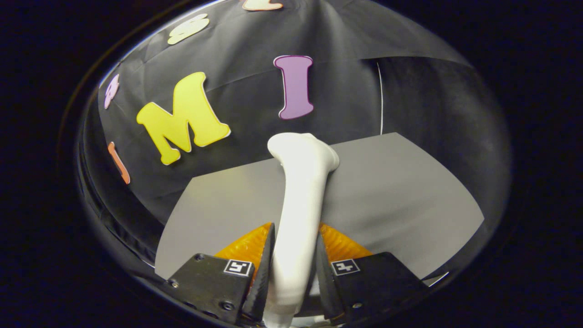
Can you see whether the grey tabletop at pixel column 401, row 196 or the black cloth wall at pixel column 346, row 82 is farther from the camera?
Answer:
The black cloth wall is the farther one.
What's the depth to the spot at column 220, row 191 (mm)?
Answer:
Approximately 237 mm.
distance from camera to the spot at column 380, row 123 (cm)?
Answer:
Its depth is about 54.4 cm.
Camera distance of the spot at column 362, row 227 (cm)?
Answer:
Looks like 13.3 cm.
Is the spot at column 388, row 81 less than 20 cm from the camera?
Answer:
no
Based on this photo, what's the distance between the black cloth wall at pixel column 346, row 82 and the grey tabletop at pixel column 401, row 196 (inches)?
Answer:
Around 20.3 in, point to point.
